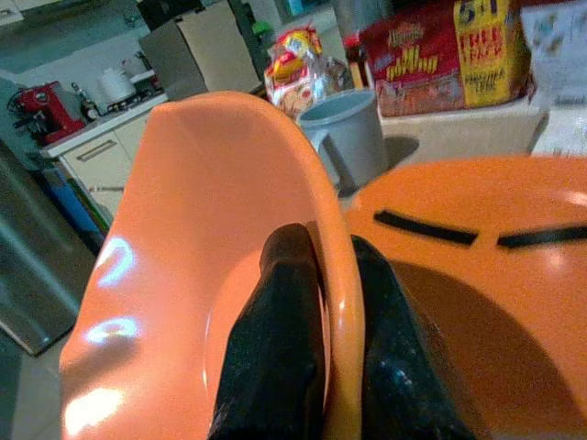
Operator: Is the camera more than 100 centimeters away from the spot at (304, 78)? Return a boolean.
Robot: False
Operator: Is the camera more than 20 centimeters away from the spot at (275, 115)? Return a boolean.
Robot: False
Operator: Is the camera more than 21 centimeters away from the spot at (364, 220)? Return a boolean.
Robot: True
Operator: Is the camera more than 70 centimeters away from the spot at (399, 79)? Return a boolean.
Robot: False
